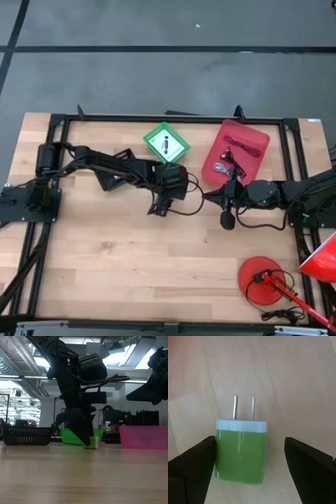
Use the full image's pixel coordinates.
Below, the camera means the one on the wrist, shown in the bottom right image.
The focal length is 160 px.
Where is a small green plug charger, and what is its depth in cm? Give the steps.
Position in the image: (241, 456)
Endpoints: (216, 438), (266, 441)
Span in pixels = sqrt((266 - 216)**2 + (441 - 438)**2) = 50 px
Actual span ~ 3.1 cm
Distance from the camera = focal length * actual span / span in pixels = 160 * 3.1 / 50 = 9.9 cm
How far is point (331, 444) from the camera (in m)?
0.108
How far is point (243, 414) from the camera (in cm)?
12.5
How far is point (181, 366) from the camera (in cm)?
14.0
